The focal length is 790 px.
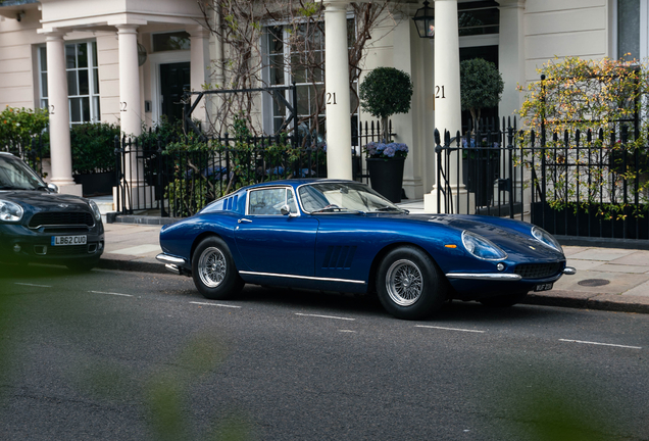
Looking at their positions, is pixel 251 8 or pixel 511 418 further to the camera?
pixel 251 8

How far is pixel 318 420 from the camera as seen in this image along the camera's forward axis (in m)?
4.29

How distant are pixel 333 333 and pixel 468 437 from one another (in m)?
2.79

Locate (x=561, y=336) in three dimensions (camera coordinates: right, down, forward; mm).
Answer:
(1911, 933, 6344)

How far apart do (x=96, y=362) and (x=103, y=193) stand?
47.9ft

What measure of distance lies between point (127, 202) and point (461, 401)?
41.4 feet

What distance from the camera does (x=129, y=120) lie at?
15633 mm

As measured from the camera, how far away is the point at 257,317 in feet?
24.3

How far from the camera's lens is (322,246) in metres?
7.45

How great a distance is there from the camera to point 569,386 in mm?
4828

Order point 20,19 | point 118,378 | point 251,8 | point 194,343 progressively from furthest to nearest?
point 20,19
point 251,8
point 194,343
point 118,378

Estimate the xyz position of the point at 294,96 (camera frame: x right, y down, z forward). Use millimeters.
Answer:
(-495, -2038, 12945)

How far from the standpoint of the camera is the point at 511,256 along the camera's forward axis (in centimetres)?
668

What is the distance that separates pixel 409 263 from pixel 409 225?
1.16ft

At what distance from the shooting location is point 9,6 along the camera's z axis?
65.1 ft

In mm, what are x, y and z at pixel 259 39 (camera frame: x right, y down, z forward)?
(-1445, -4040, 17562)

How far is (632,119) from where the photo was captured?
10438 millimetres

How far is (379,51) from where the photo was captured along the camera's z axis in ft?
52.9

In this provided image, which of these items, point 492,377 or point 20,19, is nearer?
point 492,377

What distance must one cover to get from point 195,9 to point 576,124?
9.44 meters

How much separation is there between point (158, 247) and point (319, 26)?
709cm

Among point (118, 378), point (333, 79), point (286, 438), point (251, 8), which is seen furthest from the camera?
point (251, 8)

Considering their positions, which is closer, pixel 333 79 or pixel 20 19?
pixel 333 79
